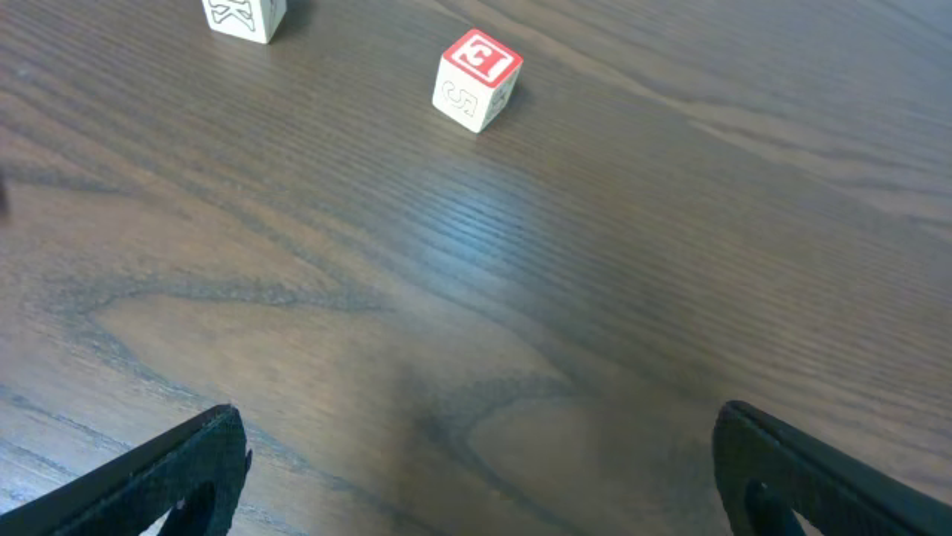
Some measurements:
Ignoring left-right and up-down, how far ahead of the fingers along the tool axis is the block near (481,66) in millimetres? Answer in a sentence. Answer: For the fingertips to be even with the block near (481,66), the arm must advance 167 millimeters.
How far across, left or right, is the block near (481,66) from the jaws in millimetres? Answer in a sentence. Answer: The side offset from the fingertips to the block near (481,66) works out to 3 millimeters right.
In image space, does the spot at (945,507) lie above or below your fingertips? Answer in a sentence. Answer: In the picture, the spot at (945,507) is below the fingertips.
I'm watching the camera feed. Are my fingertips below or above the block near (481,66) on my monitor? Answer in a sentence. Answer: The fingertips appear below the block near (481,66) in the picture.
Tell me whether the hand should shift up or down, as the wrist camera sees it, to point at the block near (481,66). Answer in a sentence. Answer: Aiming the end effector at the block near (481,66) requires, in the camera image, a move up.
